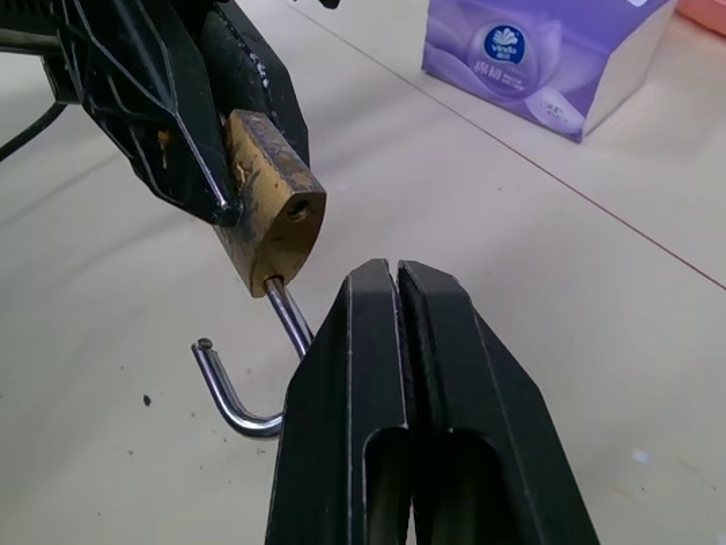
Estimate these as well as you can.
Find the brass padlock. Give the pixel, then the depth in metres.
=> x=273, y=215, 0.087 meters
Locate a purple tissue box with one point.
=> x=553, y=35
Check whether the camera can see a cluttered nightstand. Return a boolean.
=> False
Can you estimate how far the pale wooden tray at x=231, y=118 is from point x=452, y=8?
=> Can't see any pale wooden tray
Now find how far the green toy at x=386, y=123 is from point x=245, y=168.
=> No green toy visible
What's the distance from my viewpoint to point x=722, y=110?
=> 0.318 meters
